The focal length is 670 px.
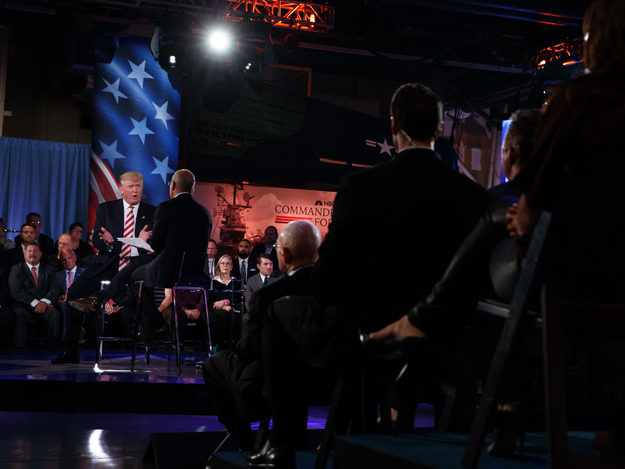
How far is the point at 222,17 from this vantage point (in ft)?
26.2

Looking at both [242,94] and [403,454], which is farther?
[242,94]

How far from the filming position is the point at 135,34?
1034 centimetres

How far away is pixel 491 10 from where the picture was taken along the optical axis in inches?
293

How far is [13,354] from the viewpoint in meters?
6.70

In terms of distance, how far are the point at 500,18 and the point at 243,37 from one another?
3.46 meters

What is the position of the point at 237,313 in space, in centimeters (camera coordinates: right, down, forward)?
(-88, 92, 785)

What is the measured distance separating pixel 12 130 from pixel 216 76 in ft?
13.4

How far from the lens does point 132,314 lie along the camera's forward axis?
24.9 ft

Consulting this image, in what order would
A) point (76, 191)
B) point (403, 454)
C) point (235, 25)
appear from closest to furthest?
point (403, 454) → point (235, 25) → point (76, 191)

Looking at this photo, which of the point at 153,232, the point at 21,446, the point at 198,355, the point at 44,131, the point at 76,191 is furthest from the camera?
the point at 44,131

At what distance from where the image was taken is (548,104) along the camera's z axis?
1.26 metres

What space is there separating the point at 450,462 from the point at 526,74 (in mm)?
9255

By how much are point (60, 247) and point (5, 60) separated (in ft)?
13.0

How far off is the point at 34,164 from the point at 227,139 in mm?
2740

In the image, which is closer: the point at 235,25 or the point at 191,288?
the point at 191,288

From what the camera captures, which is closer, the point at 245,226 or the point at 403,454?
the point at 403,454

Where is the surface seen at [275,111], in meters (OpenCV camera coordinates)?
(-0.56, -1.85, 10.07)

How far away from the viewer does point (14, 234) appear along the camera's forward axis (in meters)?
9.47

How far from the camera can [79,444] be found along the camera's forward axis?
3.41 metres

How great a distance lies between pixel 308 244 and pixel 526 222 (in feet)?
4.16

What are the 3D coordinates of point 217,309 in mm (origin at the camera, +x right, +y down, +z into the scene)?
(-1125, 889, 7927)

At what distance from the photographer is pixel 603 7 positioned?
1264 mm
